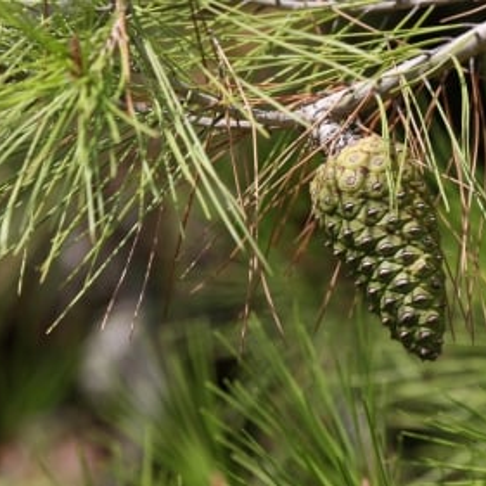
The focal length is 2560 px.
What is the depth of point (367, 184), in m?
0.962
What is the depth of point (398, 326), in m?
0.990
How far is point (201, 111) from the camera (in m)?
0.978
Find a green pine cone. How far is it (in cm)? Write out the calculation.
Position in the image: (386, 237)
Edges: (350, 146), (433, 358)
Size in pixels = √((433 - 350)² + (358 - 146)²) = 228 px
Physical size ≈ 8.7 cm
Distance = focal length · physical size / size in pixels = 2560 · 8.7 / 228 = 97.7 cm
